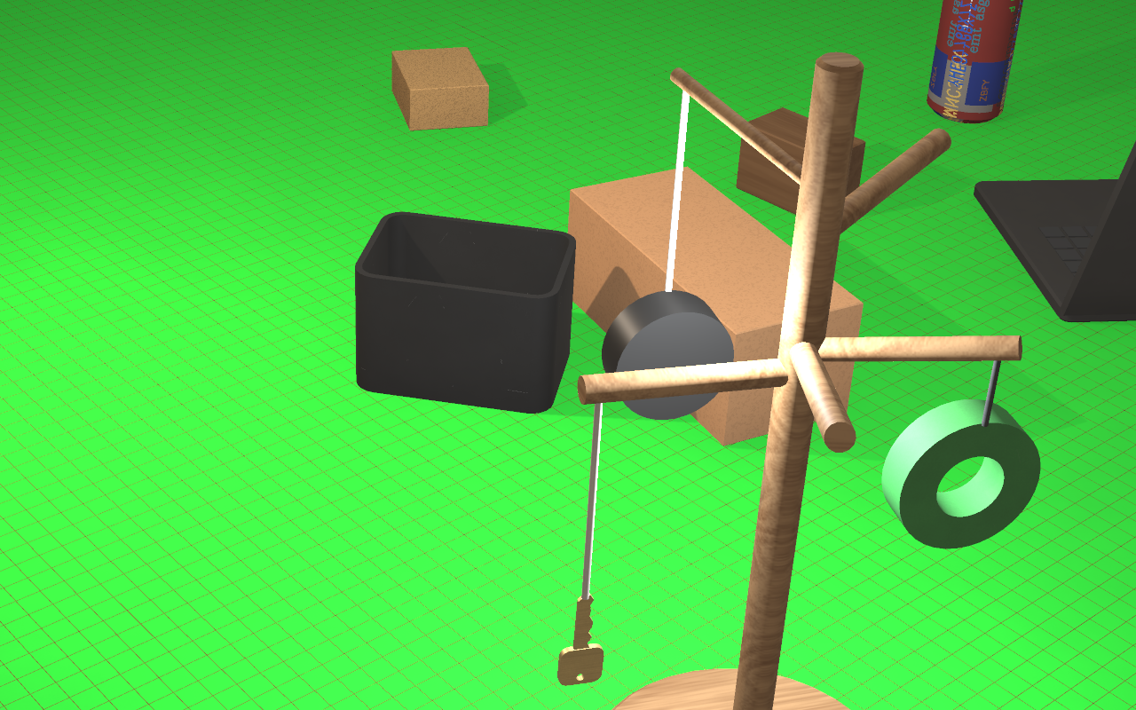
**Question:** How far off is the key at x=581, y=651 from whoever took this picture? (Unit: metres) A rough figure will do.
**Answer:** ~0.86 m

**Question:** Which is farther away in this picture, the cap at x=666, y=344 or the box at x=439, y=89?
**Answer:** The box

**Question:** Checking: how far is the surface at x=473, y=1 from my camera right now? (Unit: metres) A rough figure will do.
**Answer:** ~1.87 m

